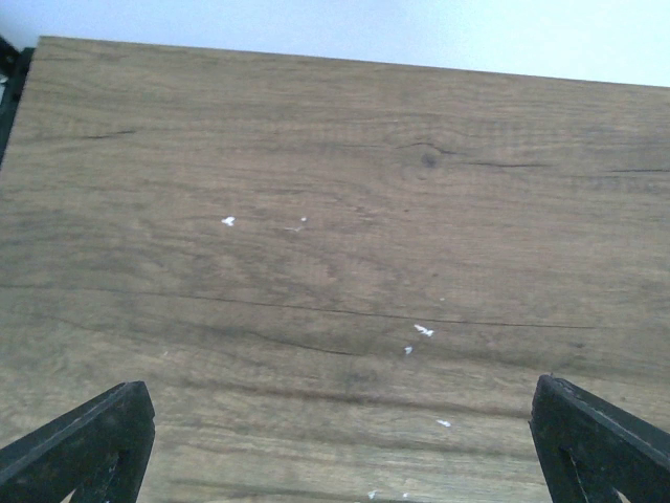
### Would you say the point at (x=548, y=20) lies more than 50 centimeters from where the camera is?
no

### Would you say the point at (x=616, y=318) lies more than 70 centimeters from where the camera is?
no

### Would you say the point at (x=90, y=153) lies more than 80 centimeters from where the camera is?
no

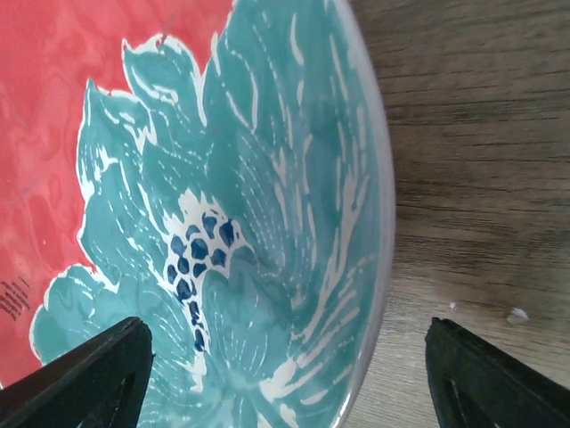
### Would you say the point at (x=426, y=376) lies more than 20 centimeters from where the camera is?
no

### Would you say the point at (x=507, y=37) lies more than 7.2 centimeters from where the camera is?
yes

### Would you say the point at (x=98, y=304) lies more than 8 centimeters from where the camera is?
yes

